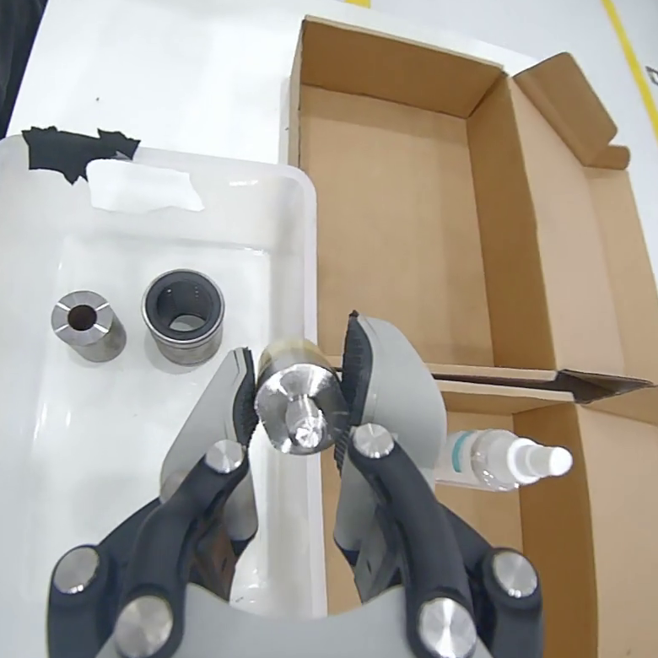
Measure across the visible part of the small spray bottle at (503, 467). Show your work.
Physical span ≈ 4.0 cm
Edge pixels: (500, 492), (508, 431)
Apparent span = √((508 − 500)² + (492 − 431)²) = 62 px
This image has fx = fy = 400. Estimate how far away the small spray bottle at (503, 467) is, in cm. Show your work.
Distance from the camera = focal length × physical span / apparent span = 400 × 4.0 / 62 = 25.8 cm
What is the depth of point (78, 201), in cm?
28.8
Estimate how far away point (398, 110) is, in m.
0.43
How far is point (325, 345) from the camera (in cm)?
34.8
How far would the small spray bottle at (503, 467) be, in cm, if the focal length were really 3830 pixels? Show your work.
Distance from the camera = focal length × physical span / apparent span = 3830 × 4.0 / 62 = 247.1 cm
